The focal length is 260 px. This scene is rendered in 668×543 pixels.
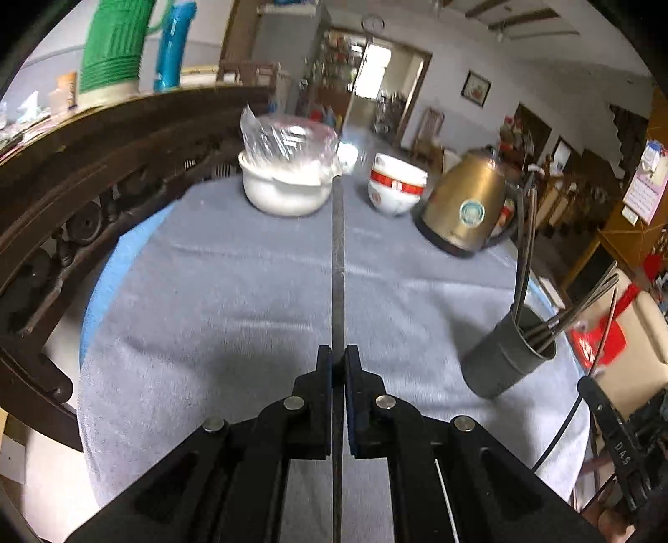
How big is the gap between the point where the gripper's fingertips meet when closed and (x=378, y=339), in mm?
158

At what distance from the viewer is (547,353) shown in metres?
0.205

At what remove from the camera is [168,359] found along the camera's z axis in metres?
0.196

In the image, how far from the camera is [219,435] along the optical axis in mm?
62

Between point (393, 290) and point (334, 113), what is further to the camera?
point (334, 113)

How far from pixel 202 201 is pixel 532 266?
2.851 metres

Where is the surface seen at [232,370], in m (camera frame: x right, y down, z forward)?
(-0.091, 0.076, 0.211)

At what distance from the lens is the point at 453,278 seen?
41.0 centimetres

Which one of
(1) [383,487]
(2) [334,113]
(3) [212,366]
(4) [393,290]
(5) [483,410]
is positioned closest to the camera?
(1) [383,487]

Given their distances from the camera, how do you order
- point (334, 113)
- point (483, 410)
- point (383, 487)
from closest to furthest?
point (383, 487) < point (483, 410) < point (334, 113)

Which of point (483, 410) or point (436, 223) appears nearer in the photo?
point (483, 410)

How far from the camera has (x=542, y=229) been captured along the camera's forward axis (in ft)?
7.790

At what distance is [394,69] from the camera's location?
10.170ft

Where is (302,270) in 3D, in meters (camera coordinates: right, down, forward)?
(-0.039, -0.021, 0.327)

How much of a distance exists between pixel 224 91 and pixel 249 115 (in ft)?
0.746

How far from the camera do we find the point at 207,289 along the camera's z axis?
0.874ft

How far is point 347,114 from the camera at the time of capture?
376.7 centimetres

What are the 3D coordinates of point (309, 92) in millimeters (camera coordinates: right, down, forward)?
(-309, -2482, 2594)

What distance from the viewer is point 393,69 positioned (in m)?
3.101

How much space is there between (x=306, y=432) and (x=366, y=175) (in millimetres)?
704

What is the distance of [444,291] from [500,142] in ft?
16.373

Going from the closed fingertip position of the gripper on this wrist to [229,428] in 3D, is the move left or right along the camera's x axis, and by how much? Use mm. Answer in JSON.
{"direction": "left", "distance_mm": 33}

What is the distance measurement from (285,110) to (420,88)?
2670 millimetres

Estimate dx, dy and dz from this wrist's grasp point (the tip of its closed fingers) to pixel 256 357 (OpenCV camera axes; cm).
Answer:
(-7.1, 3.2, 9.7)

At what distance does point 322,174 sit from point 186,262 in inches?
8.89

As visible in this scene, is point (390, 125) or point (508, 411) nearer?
point (508, 411)

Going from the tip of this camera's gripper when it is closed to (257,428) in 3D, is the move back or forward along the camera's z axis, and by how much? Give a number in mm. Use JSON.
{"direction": "back", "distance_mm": 65}
